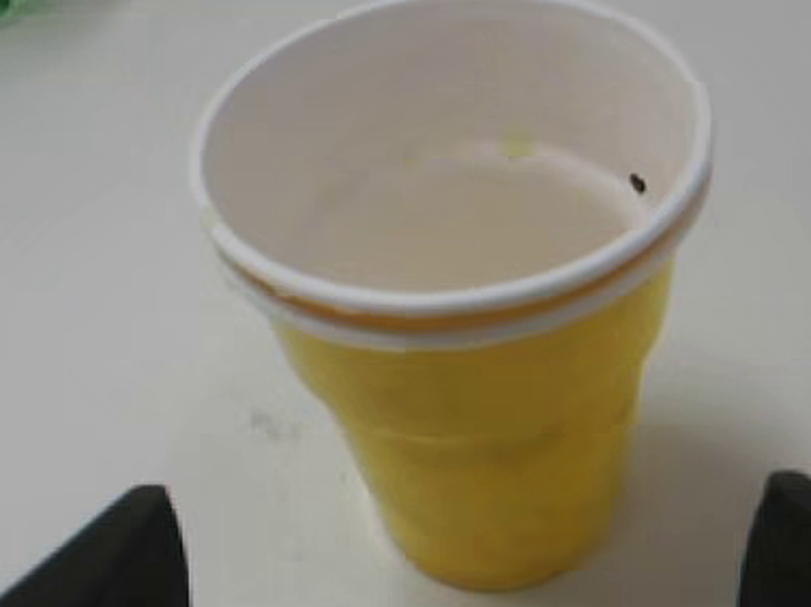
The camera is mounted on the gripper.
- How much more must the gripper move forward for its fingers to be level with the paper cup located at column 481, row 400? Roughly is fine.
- 2 cm forward.
